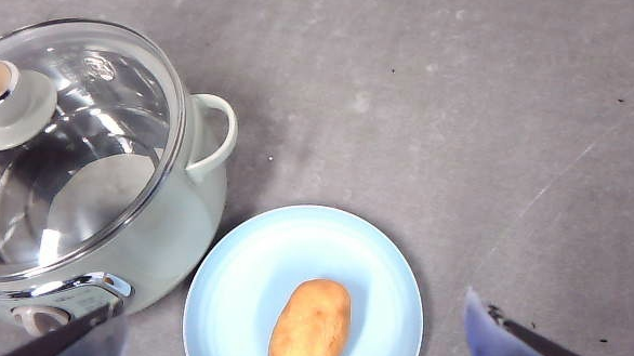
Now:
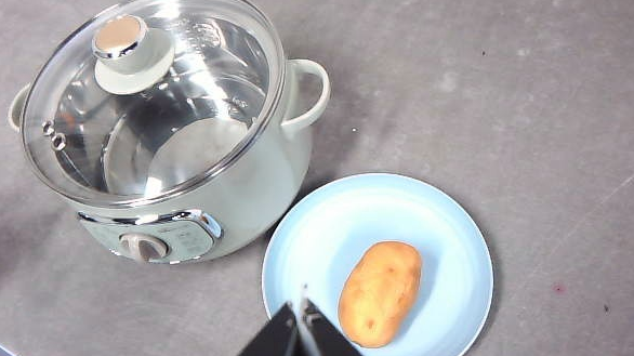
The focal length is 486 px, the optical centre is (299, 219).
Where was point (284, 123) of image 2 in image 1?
[189, 167]
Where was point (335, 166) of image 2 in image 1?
[255, 198]
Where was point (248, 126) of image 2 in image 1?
[154, 163]
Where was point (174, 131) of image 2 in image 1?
[72, 174]
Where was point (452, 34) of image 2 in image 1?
[361, 52]
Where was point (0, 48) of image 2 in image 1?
out of view
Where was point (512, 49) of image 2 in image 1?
[420, 65]
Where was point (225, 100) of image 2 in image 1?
[126, 135]
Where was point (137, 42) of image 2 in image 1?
[10, 90]
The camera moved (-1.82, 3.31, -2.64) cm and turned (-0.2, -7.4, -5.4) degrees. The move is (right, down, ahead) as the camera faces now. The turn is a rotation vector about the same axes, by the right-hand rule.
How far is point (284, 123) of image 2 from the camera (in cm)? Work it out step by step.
Match in image 1: (189, 167)
Lens distortion: small
With the camera's turn undone = (189, 167) rotated by (0.2, 7.4, 5.4) degrees = (259, 159)
Disparity in y = 159 - 123 = 36 px
Pixels from centre = 159 - 219 = -60 px
Depth = (focal length * move down - pixels from centre * move ahead) / disparity = (486 * 3.31 - (-60) * (-2.64)) / 36 = (1608.66 - 158.4) / 36 = 1450.26 / 36 = 40.3 cm
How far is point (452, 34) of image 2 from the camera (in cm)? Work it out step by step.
Match in image 1: (361, 52)
Lens distortion: small
With the camera's turn undone = (361, 52) rotated by (0.2, 7.4, 5.4) degrees = (442, 55)
Disparity in y = 55 - 34 = 21 px
Pixels from centre = 55 - 219 = -164 px
Depth = (focal length * move down - pixels from centre * move ahead) / disparity = (486 * 3.31 - (-164) * (-2.64)) / 21 = (1608.66 - 432.96) / 21 = 1175.7 / 21 = 56.0 cm
